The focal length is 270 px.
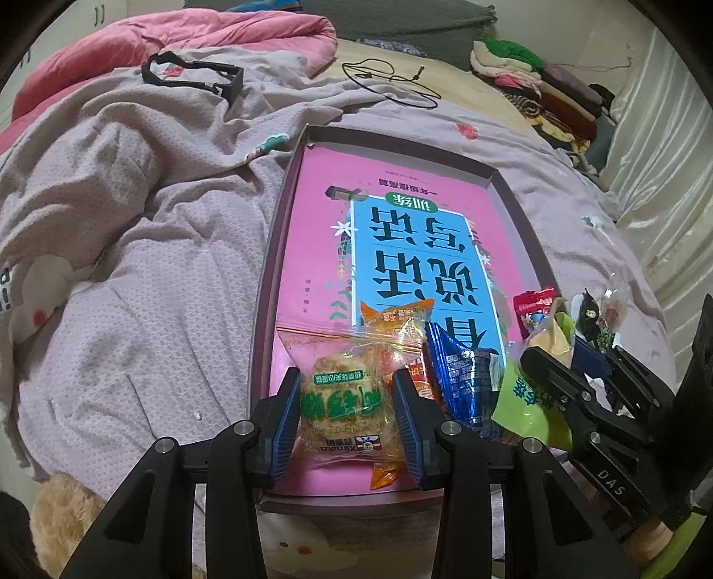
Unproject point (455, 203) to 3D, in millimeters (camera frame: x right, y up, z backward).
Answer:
(106, 102, -251)

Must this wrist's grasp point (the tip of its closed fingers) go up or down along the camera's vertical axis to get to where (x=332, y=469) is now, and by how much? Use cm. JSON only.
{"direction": "down", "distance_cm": 4.9}

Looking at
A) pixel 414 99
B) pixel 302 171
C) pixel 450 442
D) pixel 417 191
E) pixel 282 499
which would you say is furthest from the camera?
pixel 414 99

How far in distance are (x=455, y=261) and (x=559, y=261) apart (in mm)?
158

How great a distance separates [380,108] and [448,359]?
0.421 m

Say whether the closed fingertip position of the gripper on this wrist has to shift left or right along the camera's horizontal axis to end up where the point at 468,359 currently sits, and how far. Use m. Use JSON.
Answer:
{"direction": "right", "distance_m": 0.056}

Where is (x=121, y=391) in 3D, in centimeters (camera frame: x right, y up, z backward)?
(-14.5, -5.5, -12.2)

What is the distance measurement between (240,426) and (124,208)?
21.6 cm

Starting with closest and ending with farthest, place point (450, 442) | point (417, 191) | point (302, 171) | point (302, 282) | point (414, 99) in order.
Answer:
point (450, 442) < point (302, 282) < point (302, 171) < point (417, 191) < point (414, 99)

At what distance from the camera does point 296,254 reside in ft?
0.604

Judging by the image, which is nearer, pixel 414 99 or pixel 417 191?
pixel 417 191

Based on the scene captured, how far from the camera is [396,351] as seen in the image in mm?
131

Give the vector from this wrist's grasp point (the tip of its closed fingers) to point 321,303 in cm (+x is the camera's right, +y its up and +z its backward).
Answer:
(-1.8, 3.5, -4.0)

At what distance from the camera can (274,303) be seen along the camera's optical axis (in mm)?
160

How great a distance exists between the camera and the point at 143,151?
0.163m

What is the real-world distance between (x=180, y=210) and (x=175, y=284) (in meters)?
0.071

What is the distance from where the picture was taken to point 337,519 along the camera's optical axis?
0.385 feet

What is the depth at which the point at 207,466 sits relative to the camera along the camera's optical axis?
6.3 centimetres

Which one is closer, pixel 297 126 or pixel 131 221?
pixel 131 221

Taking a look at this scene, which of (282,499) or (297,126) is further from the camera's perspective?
(297,126)

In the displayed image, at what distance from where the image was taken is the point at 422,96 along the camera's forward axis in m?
0.502

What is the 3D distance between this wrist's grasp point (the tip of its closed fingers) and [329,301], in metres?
0.057

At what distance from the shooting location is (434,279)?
197mm

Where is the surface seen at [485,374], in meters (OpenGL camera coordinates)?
(0.068, -0.035, -0.123)

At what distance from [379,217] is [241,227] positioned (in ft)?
0.363

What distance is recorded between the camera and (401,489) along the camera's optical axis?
12.3 centimetres

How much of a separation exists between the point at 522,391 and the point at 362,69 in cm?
84.8
